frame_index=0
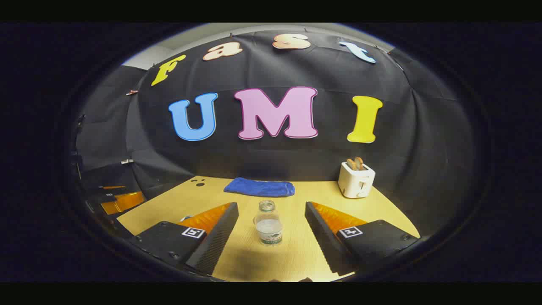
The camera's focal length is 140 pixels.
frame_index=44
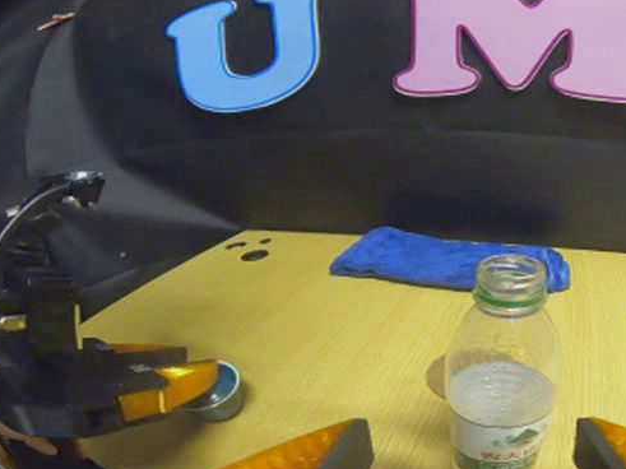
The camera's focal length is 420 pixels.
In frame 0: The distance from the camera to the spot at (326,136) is 60 cm.
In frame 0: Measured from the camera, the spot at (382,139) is 54 cm away.
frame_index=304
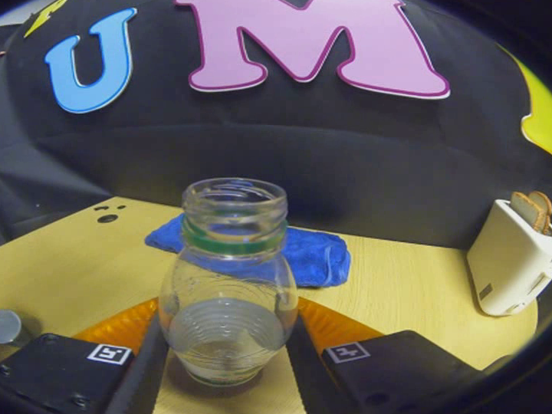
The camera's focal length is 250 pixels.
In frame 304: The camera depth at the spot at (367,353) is 8 cm.
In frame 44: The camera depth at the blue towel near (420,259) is 63 cm.
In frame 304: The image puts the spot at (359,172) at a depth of 39 cm.
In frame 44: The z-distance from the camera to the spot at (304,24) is 62 cm.
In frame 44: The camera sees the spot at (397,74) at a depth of 60 cm.
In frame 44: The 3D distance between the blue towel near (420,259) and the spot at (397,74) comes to 33 cm.
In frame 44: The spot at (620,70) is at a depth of 43 cm.
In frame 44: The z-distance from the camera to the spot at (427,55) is 56 cm.
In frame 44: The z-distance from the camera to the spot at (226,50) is 71 cm.
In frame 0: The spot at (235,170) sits 77 cm from the camera.
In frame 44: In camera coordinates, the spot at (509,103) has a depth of 54 cm.
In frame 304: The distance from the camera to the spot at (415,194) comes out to 39 cm.
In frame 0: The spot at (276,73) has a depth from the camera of 50 cm.
